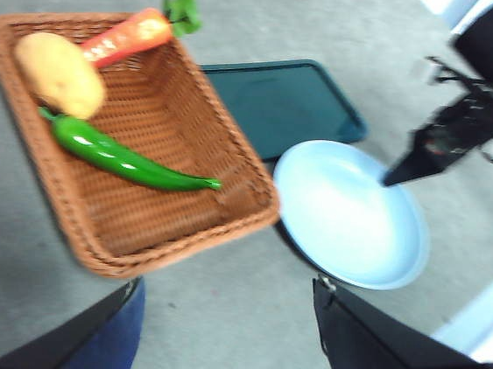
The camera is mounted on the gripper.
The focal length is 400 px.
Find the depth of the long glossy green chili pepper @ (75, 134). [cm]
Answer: Approximately 35.7 centimeters.
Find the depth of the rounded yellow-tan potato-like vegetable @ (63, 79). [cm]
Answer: Approximately 35.8 centimeters.
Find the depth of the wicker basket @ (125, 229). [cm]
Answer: Approximately 36.4 centimeters.
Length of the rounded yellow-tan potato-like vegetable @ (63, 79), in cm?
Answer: Roughly 9.1 centimeters.
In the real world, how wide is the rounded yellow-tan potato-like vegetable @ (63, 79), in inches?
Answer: I'd estimate 2.2 inches.
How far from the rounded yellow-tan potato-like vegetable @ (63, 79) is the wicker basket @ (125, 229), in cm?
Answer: Around 14.6 centimeters.
